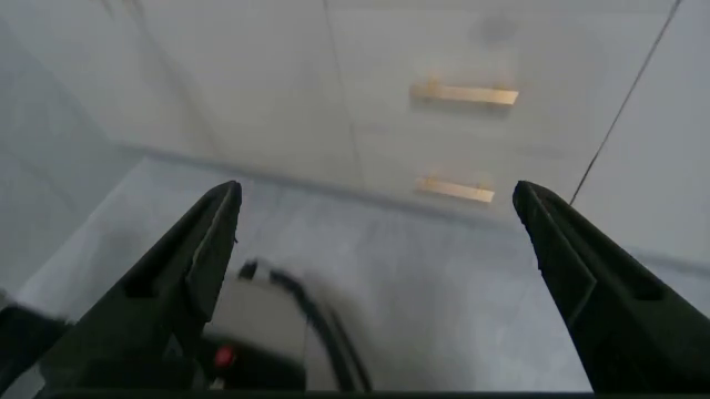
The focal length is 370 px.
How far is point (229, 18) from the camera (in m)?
0.582
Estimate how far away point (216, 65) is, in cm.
68.4
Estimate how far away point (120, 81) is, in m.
0.854
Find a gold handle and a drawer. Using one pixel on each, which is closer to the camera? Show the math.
Gold handle: pixel (433, 92), depth ≈ 53.7 cm
Drawer: pixel (560, 50), depth ≈ 43.2 cm
Comparison: 43.2 < 53.7
Answer: drawer
